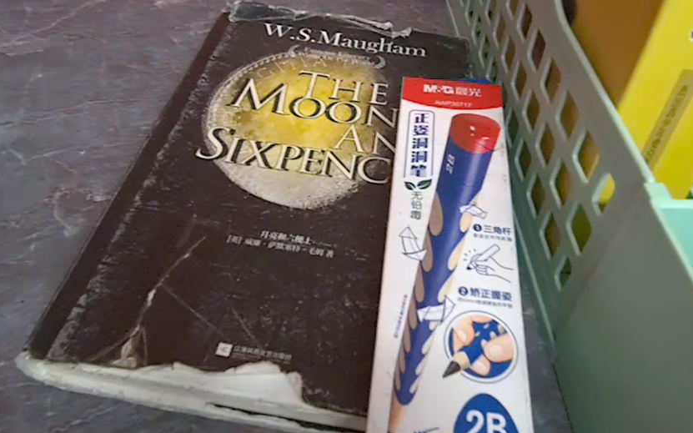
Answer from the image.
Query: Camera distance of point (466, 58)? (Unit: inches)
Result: 12.1 in
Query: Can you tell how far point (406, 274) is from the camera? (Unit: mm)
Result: 198 mm
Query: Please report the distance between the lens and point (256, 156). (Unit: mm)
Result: 257 mm
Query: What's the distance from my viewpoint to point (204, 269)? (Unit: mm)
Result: 218 mm
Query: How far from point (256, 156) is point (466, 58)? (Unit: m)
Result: 0.132 m
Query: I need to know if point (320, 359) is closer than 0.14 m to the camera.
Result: no
